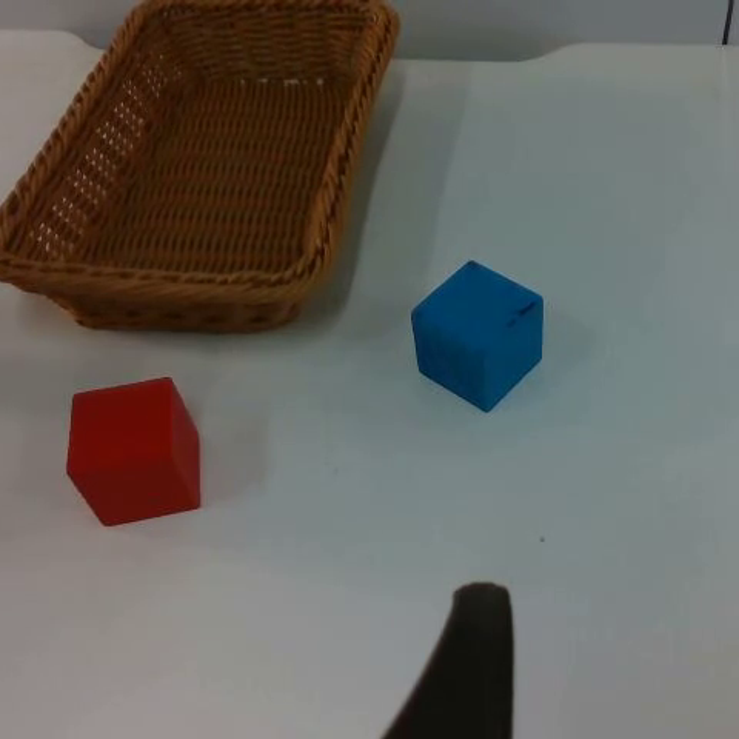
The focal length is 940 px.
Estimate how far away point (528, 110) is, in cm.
67.1
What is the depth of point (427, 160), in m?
0.642
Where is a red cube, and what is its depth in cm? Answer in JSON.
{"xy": [134, 450], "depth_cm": 43.0}
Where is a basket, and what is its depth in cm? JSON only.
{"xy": [193, 154], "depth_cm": 64.2}
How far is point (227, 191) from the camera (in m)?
0.613
